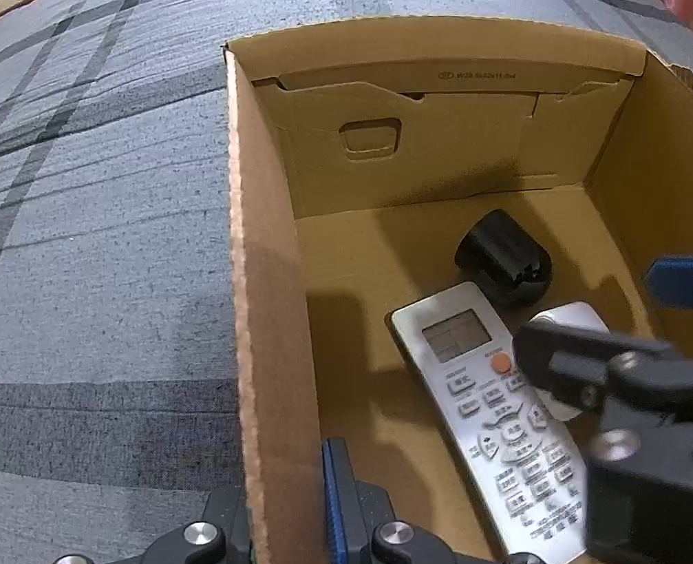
the white remote control @ (499, 418) camera range (centimeters)	16.0
the surface at (550, 361) distance to camera (centimeters)	10.0
the surface at (412, 228) farther than the surface at (348, 486) by (centimeters)	14.3
the open cardboard box @ (263, 349) depth estimate (centimeters)	8.9
